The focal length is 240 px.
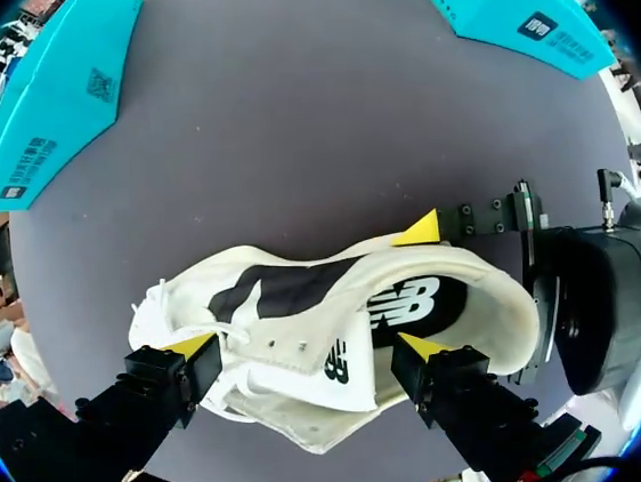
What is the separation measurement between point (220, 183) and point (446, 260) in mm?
175

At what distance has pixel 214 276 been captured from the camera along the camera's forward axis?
0.506 ft

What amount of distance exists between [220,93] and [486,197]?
262 millimetres

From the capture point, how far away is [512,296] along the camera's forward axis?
3.33 inches

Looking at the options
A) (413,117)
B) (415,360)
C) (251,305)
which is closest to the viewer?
(415,360)

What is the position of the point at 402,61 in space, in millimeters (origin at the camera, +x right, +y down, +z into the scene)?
(80, -171, 174)

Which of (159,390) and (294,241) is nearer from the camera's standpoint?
(159,390)

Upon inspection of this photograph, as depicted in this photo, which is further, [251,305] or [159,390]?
[251,305]

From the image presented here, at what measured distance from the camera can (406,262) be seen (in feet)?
0.357

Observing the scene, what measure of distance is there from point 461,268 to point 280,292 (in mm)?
93

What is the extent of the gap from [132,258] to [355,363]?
23.3 centimetres

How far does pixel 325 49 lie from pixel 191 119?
142mm

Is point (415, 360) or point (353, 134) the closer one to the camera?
point (415, 360)

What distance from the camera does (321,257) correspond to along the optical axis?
7.46 inches

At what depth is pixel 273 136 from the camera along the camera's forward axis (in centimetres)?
18.2

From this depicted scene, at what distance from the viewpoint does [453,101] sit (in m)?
0.176

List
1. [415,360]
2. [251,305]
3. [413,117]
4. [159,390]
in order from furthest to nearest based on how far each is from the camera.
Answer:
[413,117] > [251,305] > [415,360] > [159,390]

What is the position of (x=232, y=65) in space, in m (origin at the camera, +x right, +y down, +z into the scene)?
(-0.082, -0.170, 0.177)

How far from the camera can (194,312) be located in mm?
139

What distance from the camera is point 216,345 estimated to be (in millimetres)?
97

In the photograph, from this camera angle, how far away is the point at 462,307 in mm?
142

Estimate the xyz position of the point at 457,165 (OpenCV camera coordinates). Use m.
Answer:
(0.122, -0.067, 0.181)

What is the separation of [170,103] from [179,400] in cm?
25.1
